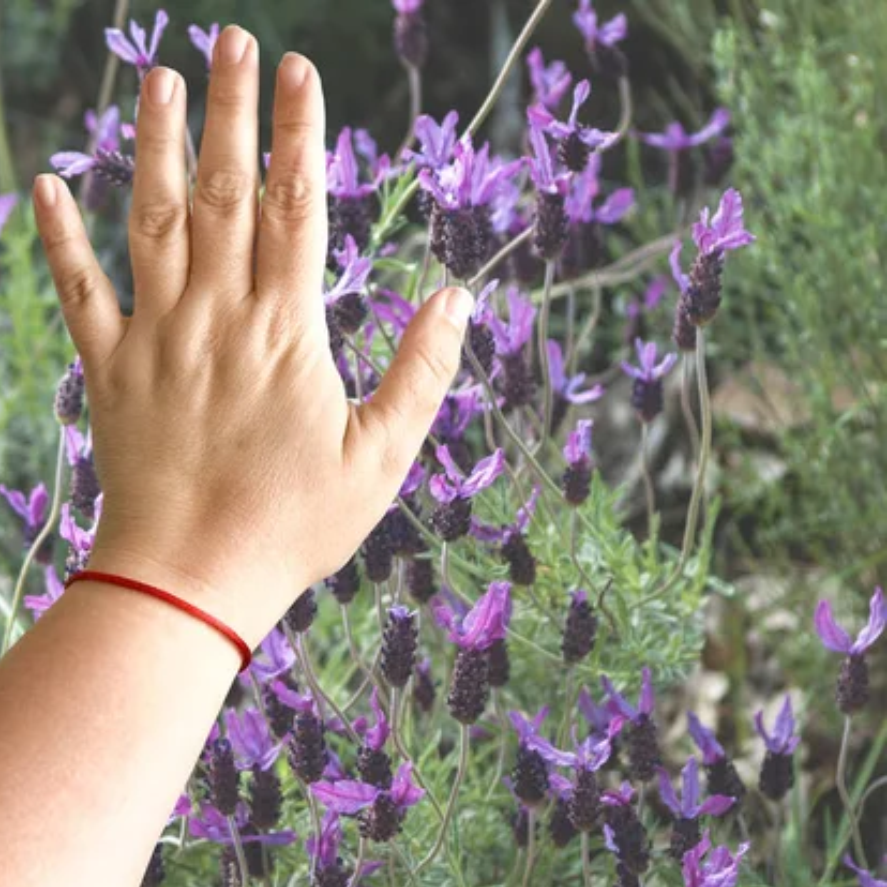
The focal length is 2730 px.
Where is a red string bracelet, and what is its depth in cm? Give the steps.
Pixel: (172, 603)
Edge pixels: (80, 570), (251, 648)
Span in the image = √((251 - 80)² + (648 - 570)²) = 188 px
Actual span ≈ 5.6 cm
Distance = focal length · actual span / span in the image = 2730 · 5.6 / 188 = 81.3 cm
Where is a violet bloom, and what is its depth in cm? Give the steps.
Pixel: (851, 650)
Edge pixels: (851, 714), (875, 590)
Span in the image = √((875 - 851)² + (714 - 590)²) = 126 px
Actual span ≈ 4.9 cm
Distance = focal length · actual span / span in the image = 2730 · 4.9 / 126 = 106.2 cm
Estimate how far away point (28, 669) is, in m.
0.785
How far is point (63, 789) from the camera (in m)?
0.774
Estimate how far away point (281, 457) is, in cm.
81.9
